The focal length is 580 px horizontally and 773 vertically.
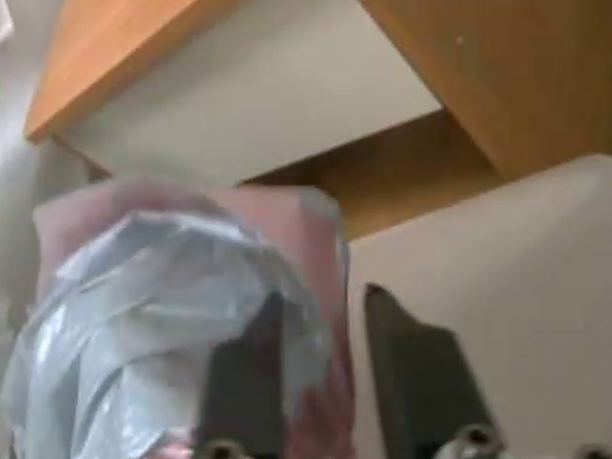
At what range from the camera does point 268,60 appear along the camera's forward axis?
40.7 cm

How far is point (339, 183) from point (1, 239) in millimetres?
402

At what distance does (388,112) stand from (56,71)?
32.0 cm

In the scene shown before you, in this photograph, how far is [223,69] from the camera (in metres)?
0.424

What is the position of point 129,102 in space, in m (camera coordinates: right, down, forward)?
(-0.149, -0.080, 0.484)

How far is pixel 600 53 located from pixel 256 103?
38.4 cm

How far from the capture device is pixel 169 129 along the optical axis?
1.666ft

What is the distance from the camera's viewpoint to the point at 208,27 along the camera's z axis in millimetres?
390

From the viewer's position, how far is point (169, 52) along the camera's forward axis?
1.373ft

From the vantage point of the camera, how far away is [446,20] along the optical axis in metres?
0.397

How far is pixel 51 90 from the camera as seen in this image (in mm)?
536

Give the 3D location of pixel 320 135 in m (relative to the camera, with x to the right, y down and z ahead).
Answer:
(0.011, -0.056, 0.468)

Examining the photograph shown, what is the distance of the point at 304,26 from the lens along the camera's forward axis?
0.373 metres

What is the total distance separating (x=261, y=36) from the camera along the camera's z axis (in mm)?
388

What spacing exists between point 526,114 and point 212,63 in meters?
0.251

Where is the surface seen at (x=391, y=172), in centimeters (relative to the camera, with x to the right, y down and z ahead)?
(10.2, -5.1, 70.5)
